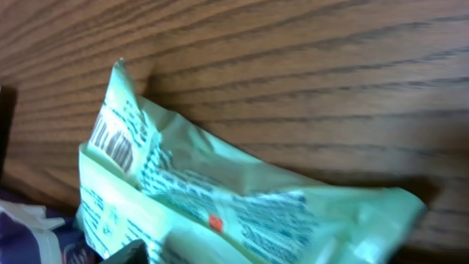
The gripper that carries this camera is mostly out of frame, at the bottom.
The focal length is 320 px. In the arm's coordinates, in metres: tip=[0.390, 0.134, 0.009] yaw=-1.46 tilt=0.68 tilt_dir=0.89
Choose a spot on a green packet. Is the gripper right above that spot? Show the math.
Green packet: pixel (268, 240)
Spot straight below the gripper: (250, 258)
Gap right in the picture ≈ 0.006 m
Gap up in the picture ≈ 0.005 m
Picture right, in the arm's axes = (cos(yaw), sin(yaw)) = (cos(-1.46), sin(-1.46)) = (0.111, -0.994)
Picture up, in the arm's axes = (-sin(yaw), cos(yaw)) = (0.994, 0.111)
Move = gap right × picture right + gap up × picture up = 0.006 × (0.111, -0.994) + 0.005 × (0.994, 0.111) = (0.006, -0.005) m
Goal = tip + move = (0.390, 0.134) + (0.006, -0.005) = (0.396, 0.129) m
Length of the move = √(0.006² + (-0.005)²) = 0.008 m
Lined up (within 0.02 m)? 0.008 < 0.02, so yes
